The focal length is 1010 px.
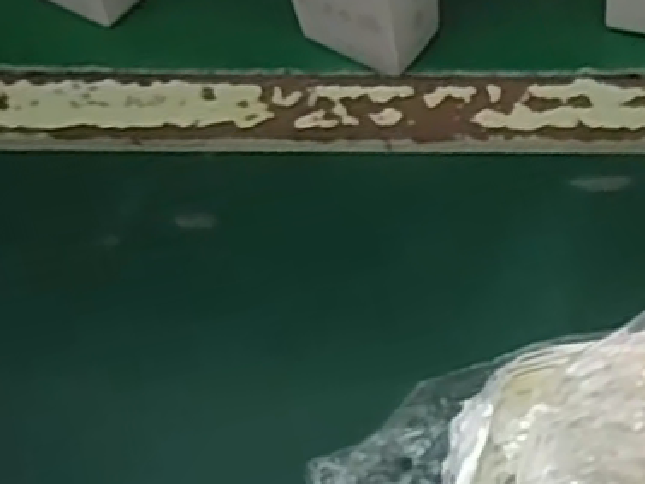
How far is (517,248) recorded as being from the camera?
0.459 m

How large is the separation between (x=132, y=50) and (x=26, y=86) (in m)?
0.138

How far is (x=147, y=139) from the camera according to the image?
0.509m

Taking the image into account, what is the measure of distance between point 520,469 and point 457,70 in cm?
23.2

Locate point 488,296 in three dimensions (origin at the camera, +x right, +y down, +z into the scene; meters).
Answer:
(0.075, 0.025, 0.456)

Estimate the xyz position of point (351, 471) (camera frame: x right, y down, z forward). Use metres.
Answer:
(0.012, 0.082, 0.377)

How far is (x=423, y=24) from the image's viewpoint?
514 millimetres

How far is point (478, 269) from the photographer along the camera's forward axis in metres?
0.461

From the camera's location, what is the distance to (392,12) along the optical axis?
1.605ft

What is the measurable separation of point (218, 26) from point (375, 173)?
0.779 ft

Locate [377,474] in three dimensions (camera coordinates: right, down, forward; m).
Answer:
(0.021, 0.084, 0.380)

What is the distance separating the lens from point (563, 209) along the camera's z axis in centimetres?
45.9

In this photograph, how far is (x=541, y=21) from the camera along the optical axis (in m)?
0.535

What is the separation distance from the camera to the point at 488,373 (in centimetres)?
39.4

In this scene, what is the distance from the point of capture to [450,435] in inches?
15.16
